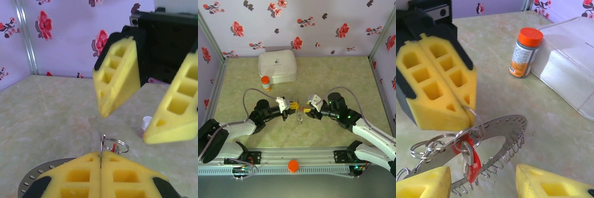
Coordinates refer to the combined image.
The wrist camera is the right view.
teleop check: sideways distance from claw to the white case at pixel (584, 66)? No need to be exact.
Approximately 21 centimetres right.
would 10 centimetres of forward travel leave the gripper short of the white case at pixel (584, 66)
Yes
